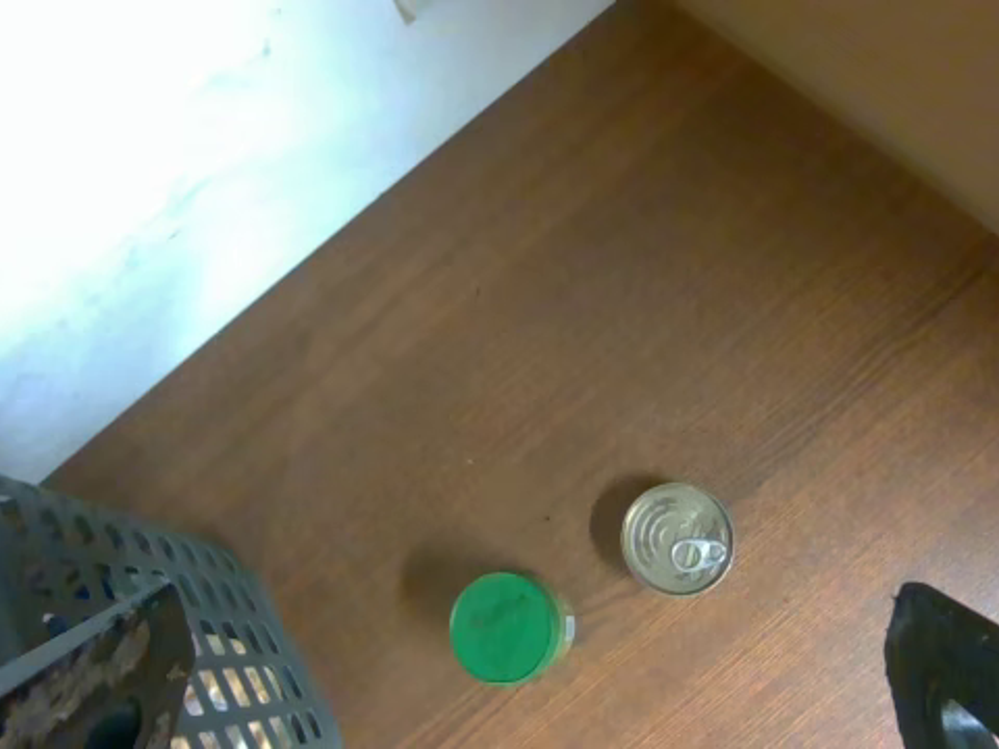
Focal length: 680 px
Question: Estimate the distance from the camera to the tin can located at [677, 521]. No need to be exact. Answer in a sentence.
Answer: The camera depth at the tin can located at [677, 521] is 461 mm.

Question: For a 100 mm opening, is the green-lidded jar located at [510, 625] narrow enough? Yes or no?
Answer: Yes.

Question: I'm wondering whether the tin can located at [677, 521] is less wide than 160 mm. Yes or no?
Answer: Yes.

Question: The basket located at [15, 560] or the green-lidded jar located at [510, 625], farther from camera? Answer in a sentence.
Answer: Of the basket located at [15, 560] and the green-lidded jar located at [510, 625], the one farther from the camera is the green-lidded jar.

